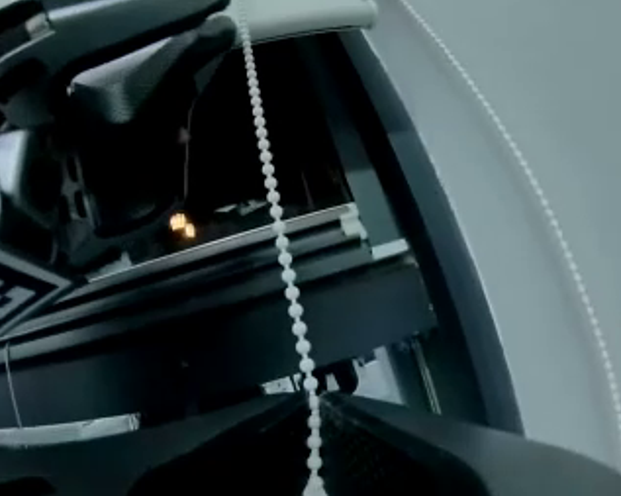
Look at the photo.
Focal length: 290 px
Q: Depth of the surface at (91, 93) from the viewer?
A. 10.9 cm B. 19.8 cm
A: A. 10.9 cm
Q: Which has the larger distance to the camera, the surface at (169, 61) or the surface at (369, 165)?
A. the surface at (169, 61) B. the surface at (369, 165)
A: B. the surface at (369, 165)
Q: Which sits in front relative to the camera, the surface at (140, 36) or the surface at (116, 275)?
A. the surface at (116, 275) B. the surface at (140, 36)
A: B. the surface at (140, 36)
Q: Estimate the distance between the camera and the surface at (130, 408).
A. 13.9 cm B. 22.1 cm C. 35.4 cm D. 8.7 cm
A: B. 22.1 cm
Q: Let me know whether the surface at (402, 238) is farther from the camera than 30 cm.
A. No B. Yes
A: A. No
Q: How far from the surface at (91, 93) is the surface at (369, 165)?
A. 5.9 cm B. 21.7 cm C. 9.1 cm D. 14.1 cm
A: B. 21.7 cm
